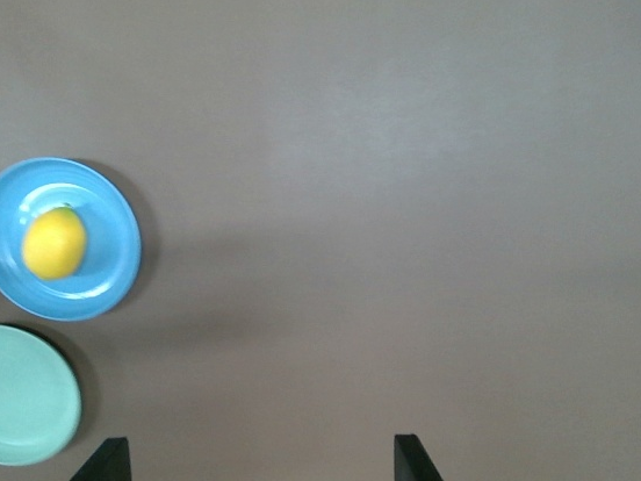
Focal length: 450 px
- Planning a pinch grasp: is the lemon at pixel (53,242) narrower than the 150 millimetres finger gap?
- yep
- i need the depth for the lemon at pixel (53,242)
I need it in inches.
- approx. 19.8 inches
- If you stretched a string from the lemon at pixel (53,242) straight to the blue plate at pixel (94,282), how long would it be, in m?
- approx. 0.076 metres
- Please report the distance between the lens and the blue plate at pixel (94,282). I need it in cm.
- approx. 55.9 centimetres
